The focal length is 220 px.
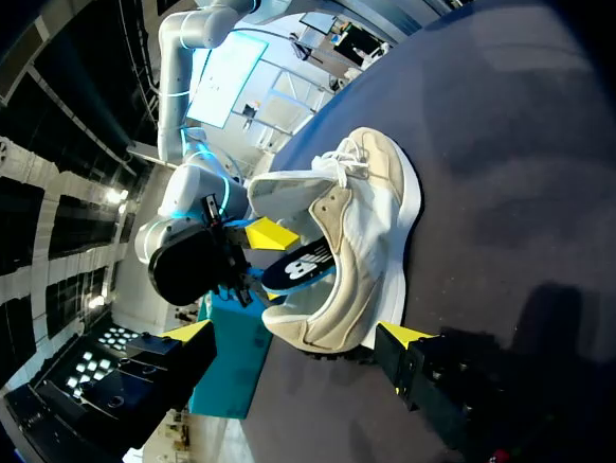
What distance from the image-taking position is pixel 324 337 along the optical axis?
0.17m

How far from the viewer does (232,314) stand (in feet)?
1.31

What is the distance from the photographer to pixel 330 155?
0.24 m

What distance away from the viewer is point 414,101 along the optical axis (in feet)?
0.89

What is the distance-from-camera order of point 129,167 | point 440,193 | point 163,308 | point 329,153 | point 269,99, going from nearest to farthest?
point 440,193
point 329,153
point 269,99
point 129,167
point 163,308

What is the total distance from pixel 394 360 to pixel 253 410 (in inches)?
19.00

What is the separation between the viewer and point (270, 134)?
12.190ft

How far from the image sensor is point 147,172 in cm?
575.4

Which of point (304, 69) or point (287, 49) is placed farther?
point (304, 69)

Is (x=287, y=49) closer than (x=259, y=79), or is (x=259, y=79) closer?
(x=287, y=49)

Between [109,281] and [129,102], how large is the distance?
5.68m

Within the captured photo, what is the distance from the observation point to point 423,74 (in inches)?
10.15

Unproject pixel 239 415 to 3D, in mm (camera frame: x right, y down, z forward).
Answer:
(-158, 443, 385)

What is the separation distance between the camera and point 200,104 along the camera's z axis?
1.67m

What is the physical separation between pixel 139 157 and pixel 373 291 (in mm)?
7778

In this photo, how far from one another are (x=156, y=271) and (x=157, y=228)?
13.8cm

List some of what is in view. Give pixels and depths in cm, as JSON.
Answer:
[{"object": "shoe", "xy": [367, 236], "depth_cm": 18.1}, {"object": "insole", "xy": [300, 268], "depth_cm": 18.8}]

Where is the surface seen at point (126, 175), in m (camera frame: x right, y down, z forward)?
(-5.689, -1.867, 5.200)
